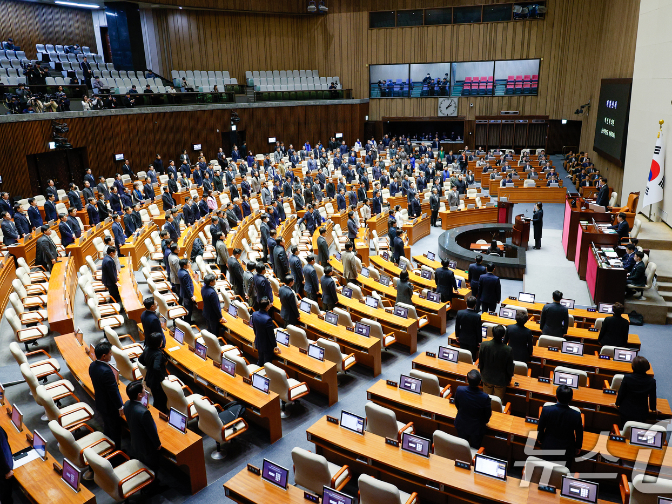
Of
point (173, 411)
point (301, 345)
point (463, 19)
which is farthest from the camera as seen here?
point (463, 19)

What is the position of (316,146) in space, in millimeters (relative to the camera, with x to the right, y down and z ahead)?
(-1007, -5631, 26229)

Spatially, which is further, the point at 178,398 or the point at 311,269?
the point at 311,269

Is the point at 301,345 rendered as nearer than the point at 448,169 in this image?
Yes

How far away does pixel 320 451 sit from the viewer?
544cm

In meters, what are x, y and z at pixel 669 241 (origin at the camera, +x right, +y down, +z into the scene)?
(7.76, -0.25, 11.23)

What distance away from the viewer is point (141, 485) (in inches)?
187

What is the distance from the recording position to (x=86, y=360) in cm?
661

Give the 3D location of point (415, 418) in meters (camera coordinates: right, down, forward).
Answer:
(0.94, 1.97, 5.79)

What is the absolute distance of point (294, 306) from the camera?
777 centimetres

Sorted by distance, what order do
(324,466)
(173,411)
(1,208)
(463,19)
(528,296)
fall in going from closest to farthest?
(324,466)
(173,411)
(528,296)
(1,208)
(463,19)

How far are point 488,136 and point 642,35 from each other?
14013mm

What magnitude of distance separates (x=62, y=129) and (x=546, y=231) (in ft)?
51.7

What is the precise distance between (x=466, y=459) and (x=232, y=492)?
7.22 feet

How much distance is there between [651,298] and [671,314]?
0.43 meters

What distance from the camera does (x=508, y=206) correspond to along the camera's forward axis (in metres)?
15.7

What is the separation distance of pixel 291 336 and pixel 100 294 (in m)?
3.95

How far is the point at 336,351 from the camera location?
6.92m

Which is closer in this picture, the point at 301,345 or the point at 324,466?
the point at 324,466

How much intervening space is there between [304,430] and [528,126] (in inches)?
1035

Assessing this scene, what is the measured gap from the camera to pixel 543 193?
754 inches

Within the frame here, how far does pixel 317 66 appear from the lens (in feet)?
98.9

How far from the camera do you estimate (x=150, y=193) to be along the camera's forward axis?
51.6 feet
